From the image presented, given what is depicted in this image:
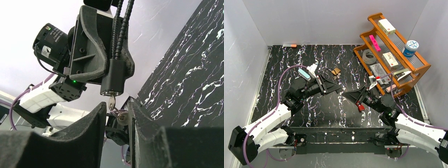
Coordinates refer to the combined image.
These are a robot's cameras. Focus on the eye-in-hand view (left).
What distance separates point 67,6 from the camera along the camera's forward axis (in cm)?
67.8

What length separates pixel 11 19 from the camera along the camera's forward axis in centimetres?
67.5

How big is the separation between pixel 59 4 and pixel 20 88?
0.42 meters

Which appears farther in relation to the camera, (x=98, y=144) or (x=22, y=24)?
(x=22, y=24)

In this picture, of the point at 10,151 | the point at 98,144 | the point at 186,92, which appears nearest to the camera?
the point at 10,151

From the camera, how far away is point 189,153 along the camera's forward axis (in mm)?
29

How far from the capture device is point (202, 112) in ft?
1.23

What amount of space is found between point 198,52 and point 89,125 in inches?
21.23

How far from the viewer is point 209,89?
392 mm

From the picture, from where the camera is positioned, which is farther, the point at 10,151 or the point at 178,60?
the point at 178,60

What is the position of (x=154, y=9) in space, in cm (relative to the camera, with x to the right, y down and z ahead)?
(19.5, -34.3, 71.4)

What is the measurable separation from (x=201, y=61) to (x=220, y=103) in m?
0.17

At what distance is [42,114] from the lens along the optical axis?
19.97 inches

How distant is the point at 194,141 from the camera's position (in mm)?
30

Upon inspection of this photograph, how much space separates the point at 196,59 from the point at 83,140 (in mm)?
535

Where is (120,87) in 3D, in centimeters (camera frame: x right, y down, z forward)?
(0.8, 0.3, 14.4)

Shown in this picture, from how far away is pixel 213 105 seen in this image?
360 millimetres

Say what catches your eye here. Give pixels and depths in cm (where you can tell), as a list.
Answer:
- black cable lock [113, 79]
- inserted key [111, 103]: 15.2 cm
